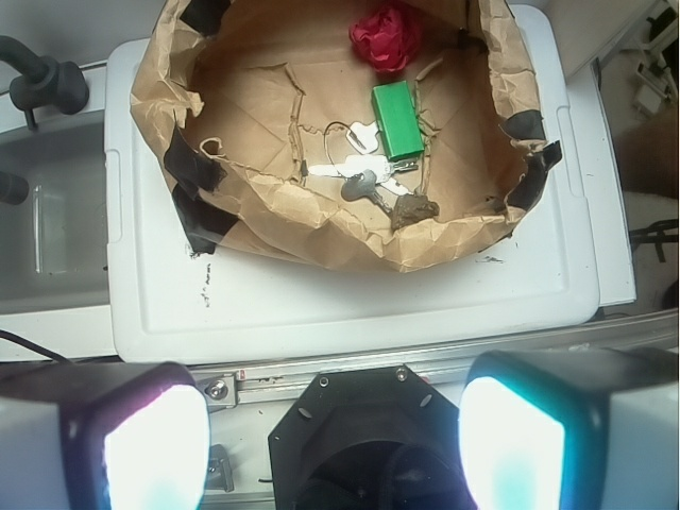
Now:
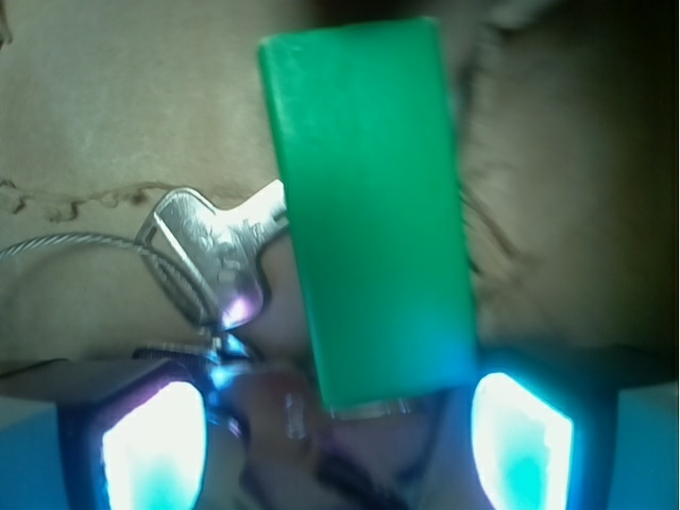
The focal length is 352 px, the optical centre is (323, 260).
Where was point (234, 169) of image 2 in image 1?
[366, 118]
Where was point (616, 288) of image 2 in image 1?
[465, 135]
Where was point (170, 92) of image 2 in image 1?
[350, 104]
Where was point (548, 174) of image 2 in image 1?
[440, 110]
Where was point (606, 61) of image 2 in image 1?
[452, 81]
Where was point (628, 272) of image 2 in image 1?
[468, 131]
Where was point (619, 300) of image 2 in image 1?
[467, 138]
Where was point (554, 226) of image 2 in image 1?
[443, 122]
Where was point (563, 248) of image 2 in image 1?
[447, 127]
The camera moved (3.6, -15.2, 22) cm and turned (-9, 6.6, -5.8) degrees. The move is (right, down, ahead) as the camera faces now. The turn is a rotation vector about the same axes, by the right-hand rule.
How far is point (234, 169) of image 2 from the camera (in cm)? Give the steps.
Same point in image 1: (366, 118)
Lens distortion: small
Corrected for the turn = (366, 118) rotated by (9, -6.6, 5.8) degrees = (345, 54)
Shift in y = 54 − 169 = -115 px
Pixels from centre = 54 − 260 = -206 px
Depth = (focal length × move down − pixels from centre × move ahead) / shift = (352 × (-15.2) − (-206) × 22) / (-115) = (-5350.4 − (-4532)) / (-115) = -818.4 / (-115) = 7.1 cm
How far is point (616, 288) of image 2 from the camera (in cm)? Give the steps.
Same point in image 1: (465, 135)
Lens distortion: too large to triangulate
Depth ≈ 7.6 cm
